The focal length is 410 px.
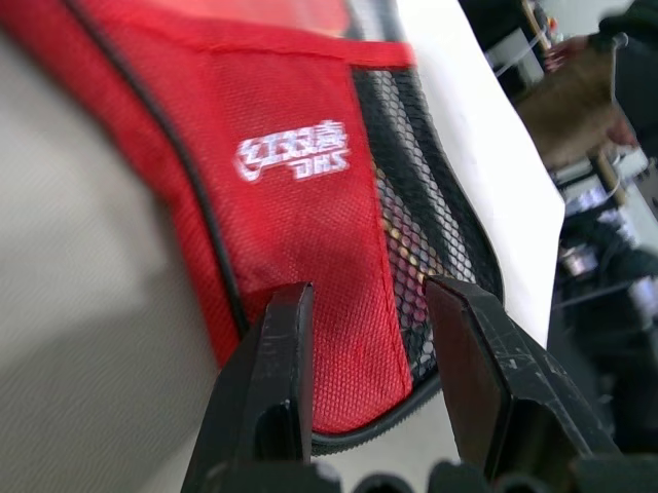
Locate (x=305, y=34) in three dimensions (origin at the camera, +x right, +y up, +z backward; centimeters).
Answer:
(-0.8, 7.5, -14.1)

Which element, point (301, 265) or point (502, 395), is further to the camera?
point (301, 265)

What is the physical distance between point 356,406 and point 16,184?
0.316ft

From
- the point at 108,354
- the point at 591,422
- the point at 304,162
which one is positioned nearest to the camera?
the point at 591,422

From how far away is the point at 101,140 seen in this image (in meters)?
0.097

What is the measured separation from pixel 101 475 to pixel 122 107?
0.079 m

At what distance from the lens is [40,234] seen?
0.277ft

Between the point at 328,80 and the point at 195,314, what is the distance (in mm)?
92

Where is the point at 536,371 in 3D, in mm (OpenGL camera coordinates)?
(34, -20, -66)

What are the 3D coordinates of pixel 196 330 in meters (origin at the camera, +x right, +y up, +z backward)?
(-0.032, -0.020, -0.098)

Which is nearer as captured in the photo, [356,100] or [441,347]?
[441,347]

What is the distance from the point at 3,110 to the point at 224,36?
58 mm

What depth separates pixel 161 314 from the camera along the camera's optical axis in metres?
0.094

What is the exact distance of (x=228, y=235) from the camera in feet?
0.312

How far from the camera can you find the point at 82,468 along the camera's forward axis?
7.8 cm

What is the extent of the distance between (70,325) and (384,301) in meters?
0.082

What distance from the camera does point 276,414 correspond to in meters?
0.063

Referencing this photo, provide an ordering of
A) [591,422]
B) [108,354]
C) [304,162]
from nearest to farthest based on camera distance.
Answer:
[591,422], [108,354], [304,162]

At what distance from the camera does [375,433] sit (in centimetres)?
11.2

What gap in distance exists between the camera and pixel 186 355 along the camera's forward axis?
0.095 meters

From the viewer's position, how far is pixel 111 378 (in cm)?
8.5

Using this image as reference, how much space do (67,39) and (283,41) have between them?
0.062m

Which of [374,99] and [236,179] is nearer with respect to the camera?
[236,179]
